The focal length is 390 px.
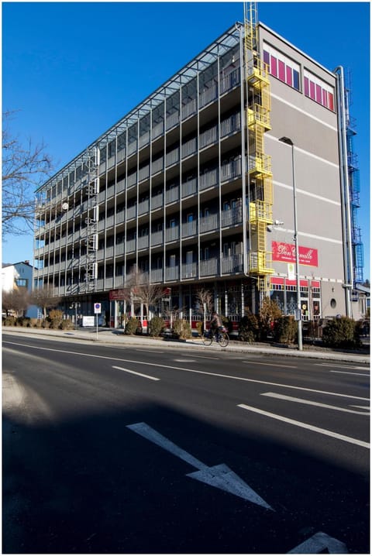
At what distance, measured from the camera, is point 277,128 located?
1117 inches

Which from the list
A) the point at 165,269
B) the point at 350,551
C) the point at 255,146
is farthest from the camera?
the point at 165,269

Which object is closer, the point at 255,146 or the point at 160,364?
the point at 160,364

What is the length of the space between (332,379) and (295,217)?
35.5 feet

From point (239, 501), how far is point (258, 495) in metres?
0.21

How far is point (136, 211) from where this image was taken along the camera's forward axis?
37.6m

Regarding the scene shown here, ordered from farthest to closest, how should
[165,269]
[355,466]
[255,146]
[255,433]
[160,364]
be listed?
[165,269] > [255,146] > [160,364] > [255,433] > [355,466]

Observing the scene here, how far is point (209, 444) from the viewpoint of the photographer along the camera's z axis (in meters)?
5.04

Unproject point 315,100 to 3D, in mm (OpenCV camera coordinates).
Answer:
(10676, -14716, 32125)

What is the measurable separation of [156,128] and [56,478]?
3499 centimetres

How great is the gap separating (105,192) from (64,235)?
12.7 meters

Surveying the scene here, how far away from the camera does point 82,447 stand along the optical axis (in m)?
5.07

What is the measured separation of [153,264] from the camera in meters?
37.0

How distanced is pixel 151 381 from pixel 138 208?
29.1 metres

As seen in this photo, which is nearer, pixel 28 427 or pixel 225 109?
pixel 28 427

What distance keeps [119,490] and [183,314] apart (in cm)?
2851

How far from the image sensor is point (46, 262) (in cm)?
5962

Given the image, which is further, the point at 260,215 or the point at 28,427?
the point at 260,215

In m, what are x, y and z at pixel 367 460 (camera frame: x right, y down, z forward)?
(2.09, 2.10, 4.47)

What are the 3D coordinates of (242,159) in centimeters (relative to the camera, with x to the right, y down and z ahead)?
(375, -794, 2591)

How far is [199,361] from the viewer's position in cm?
1459

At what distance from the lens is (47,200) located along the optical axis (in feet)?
30.8

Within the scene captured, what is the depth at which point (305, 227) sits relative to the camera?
1154 inches
